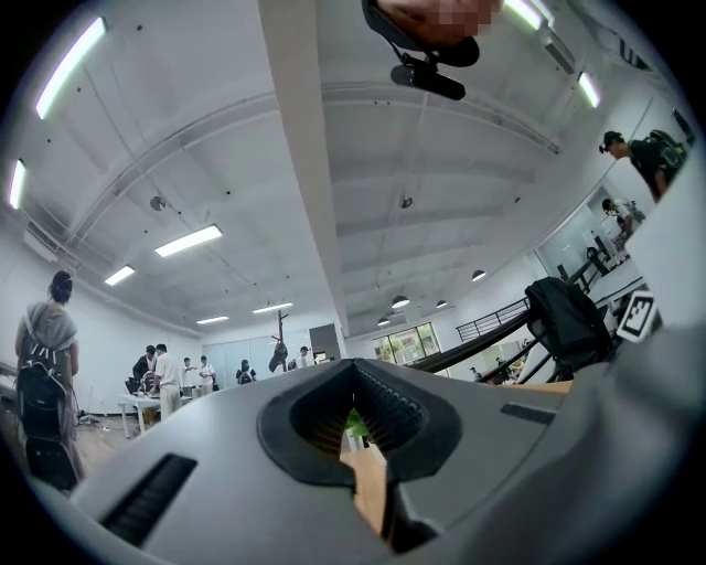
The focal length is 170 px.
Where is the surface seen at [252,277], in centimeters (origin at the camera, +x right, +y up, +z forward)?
(-273.2, 10.3, 416.2)

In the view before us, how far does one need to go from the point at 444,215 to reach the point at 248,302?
652.6 centimetres

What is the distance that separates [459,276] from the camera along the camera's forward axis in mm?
6719

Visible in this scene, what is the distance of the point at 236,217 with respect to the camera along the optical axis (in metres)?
2.52

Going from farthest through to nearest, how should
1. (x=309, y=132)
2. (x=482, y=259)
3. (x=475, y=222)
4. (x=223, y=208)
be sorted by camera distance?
(x=482, y=259) > (x=475, y=222) > (x=223, y=208) > (x=309, y=132)

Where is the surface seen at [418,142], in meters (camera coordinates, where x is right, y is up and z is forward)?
(1.035, 2.154, 2.045)

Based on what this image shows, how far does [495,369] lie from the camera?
2.467 ft

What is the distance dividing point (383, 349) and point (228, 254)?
21.805 ft

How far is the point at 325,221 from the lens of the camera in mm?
1374

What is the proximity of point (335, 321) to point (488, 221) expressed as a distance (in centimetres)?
589.4

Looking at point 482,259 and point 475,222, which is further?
point 482,259

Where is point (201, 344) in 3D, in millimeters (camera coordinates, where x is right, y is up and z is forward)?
(-5817, -2461, 4901)

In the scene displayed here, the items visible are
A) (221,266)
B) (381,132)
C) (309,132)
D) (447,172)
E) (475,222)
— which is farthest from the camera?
(475,222)

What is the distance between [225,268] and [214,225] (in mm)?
2390

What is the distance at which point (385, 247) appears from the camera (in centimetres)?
433.3

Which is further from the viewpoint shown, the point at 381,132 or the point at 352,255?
the point at 352,255

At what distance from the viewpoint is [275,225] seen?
296.7 cm

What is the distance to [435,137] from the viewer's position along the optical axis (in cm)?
196.4

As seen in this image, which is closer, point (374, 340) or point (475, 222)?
point (475, 222)

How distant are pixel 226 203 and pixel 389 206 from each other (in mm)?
3012

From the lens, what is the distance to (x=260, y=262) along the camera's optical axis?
3745mm

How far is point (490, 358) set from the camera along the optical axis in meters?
5.82

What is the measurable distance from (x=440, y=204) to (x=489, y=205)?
1839 millimetres
